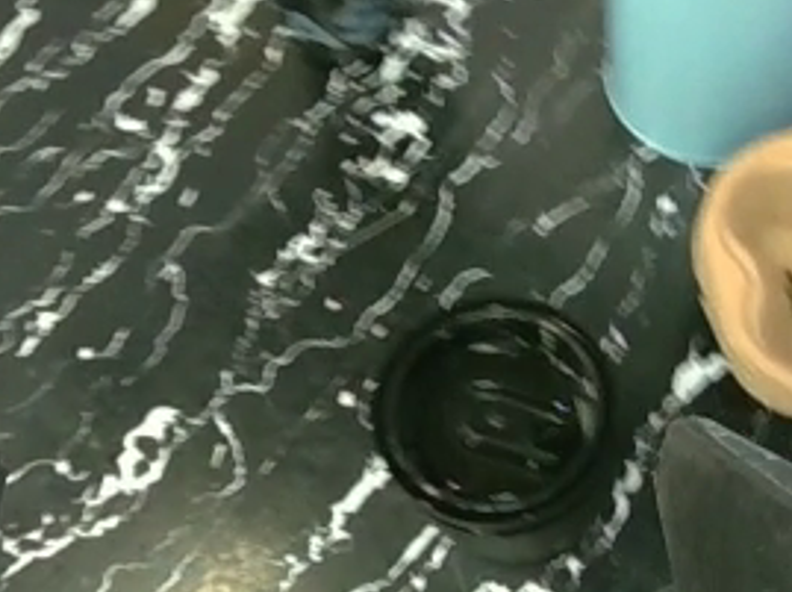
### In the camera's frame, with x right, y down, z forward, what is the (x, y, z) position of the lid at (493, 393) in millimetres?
(59, 37, 440)

